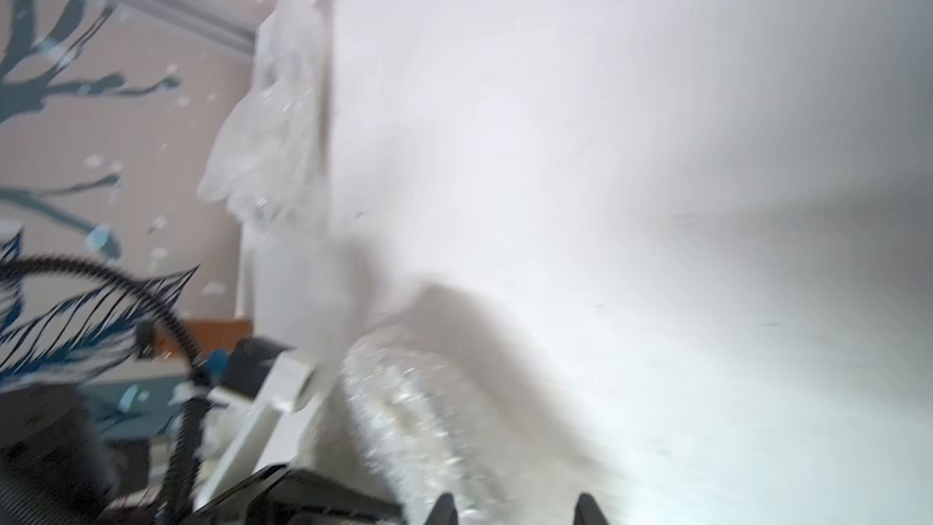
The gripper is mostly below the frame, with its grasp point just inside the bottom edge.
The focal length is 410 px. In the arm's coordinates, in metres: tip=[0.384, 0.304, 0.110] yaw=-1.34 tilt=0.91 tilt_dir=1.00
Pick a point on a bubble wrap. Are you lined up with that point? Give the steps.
Bubble wrap: pixel (409, 435)
Going straight down, the gripper lands at: (672, 444)
Error right in the picture ≈ -0.119 m
Error up in the picture ≈ -0.008 m, ignoring height (the point only appears above the landing spot because of the viewpoint)
Picture right, in the arm's axes = (cos(yaw), sin(yaw)) = (cos(-1.34), sin(-1.34)) = (0.229, -0.973)
Picture up, in the arm's axes = (-sin(yaw), cos(yaw)) = (0.973, 0.229)
Move = error right * picture right + error up * picture up = -0.119 * (0.229, -0.973) + (-0.008) * (0.973, 0.229) = (-0.035, 0.114) m
Goal = tip + move = (0.384, 0.304) + (-0.035, 0.114) = (0.349, 0.418) m
Distance to move = sqrt((-0.035)^2 + 0.114^2) = 0.119 m
Lined up (within 0.02 m)? 0.119 >= 0.02, so no
